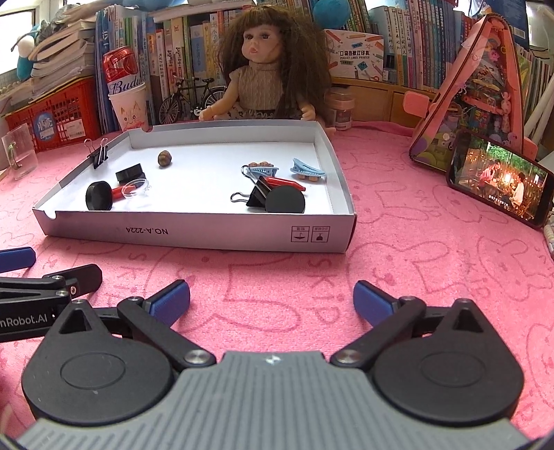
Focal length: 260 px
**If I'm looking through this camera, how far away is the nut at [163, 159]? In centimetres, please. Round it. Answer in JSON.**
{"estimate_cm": 30}

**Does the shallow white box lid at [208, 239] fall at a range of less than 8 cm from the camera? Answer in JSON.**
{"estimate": false}

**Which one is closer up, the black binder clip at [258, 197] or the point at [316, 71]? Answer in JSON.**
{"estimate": "black binder clip at [258, 197]"}

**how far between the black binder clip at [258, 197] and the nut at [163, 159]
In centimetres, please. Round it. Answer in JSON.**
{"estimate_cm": 15}

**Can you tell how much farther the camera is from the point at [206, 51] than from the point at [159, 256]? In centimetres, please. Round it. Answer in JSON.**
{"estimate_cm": 25}

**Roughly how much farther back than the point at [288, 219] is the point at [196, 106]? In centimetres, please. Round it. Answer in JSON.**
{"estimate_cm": 31}

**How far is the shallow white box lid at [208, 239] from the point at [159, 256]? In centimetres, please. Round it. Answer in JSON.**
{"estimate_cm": 4}

